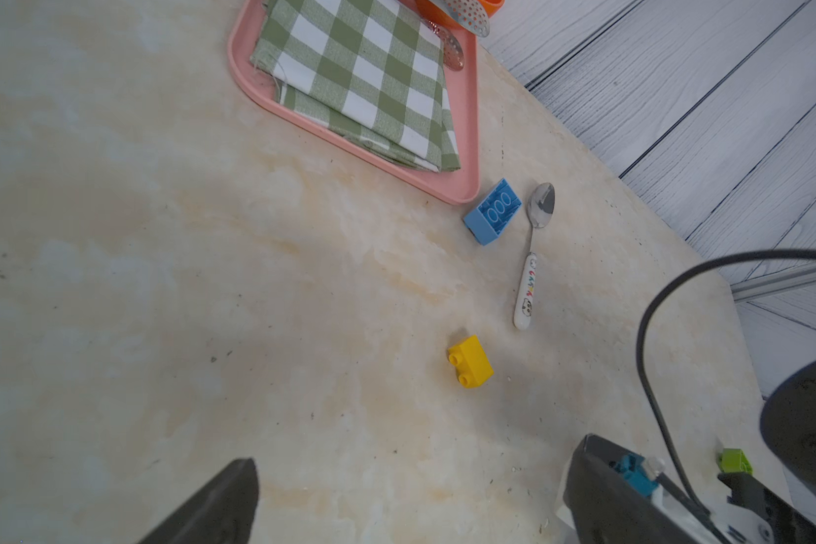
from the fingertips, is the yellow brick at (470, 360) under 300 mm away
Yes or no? yes
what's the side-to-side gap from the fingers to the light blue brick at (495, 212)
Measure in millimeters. 83 mm right
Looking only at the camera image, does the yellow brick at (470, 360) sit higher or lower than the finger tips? higher
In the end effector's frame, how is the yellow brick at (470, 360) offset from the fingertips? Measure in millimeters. 48 mm right, 72 mm down and 132 mm forward
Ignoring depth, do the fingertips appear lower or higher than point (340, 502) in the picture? higher
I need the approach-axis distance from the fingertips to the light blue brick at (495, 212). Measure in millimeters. 237 mm
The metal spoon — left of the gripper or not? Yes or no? no
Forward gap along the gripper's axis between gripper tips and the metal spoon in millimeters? 248 mm
